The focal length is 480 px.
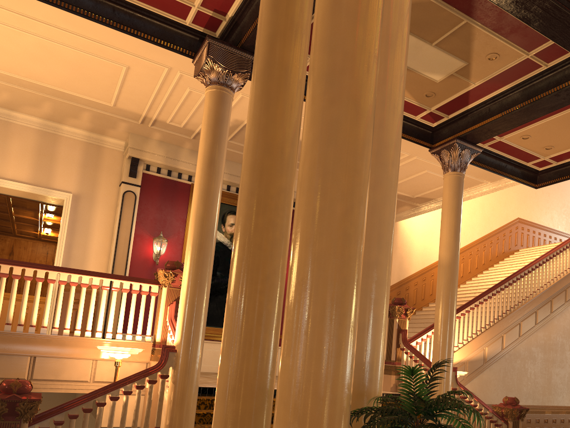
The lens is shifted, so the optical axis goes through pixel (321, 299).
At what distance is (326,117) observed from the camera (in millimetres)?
2234

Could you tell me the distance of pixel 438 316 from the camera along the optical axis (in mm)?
8102

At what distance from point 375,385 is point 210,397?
420 centimetres

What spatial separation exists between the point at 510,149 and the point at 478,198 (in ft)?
23.8

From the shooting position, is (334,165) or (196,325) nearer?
(334,165)

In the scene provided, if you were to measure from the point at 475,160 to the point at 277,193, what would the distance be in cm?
727

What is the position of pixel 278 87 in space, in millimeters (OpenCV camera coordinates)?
(-294, -1314, 2994)

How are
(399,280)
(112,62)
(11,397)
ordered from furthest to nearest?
(399,280) > (112,62) > (11,397)

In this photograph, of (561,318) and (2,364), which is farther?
(561,318)

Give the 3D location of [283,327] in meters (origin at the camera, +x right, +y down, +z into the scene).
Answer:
(-0.18, 0.13, 2.24)

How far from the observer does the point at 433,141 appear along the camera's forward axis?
862 centimetres

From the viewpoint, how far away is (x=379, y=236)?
3.33 metres

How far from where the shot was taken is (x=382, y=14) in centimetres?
243

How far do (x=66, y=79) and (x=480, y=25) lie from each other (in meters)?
6.58

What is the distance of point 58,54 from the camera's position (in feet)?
24.1

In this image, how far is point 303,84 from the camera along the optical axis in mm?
3138

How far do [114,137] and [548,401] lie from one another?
453 inches

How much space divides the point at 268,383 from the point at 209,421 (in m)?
3.90

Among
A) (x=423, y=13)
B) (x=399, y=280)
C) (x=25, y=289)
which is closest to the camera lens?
(x=423, y=13)

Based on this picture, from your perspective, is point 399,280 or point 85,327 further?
point 399,280

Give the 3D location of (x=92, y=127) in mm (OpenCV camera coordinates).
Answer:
(-4721, -3503, 9812)

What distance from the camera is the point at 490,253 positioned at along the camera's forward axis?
16.2m

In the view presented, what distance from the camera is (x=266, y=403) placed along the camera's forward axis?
2.85 m
